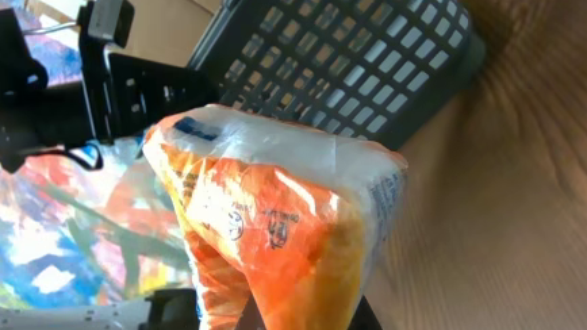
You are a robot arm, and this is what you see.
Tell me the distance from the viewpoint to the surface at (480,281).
Roughly 14.4 inches
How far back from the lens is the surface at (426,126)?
Roughly 21.7 inches
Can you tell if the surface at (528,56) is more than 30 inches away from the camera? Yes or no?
No
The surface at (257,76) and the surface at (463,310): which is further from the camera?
The surface at (257,76)
